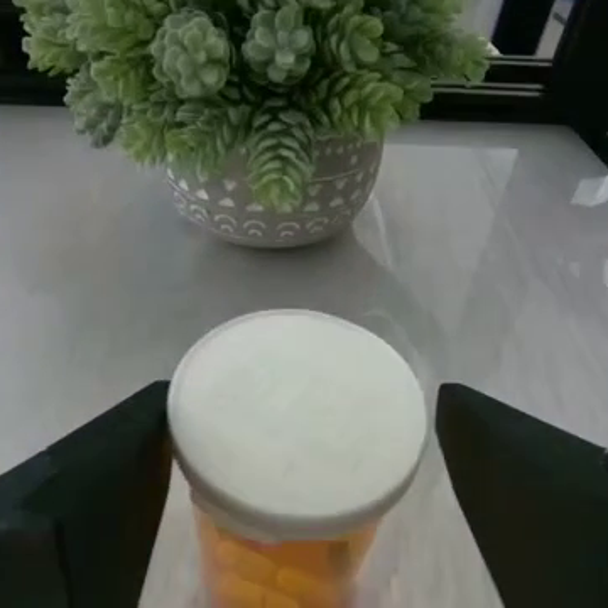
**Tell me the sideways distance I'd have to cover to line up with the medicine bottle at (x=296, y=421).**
0.4 cm left.

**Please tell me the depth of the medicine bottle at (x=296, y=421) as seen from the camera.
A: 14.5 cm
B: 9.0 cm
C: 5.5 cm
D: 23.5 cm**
B

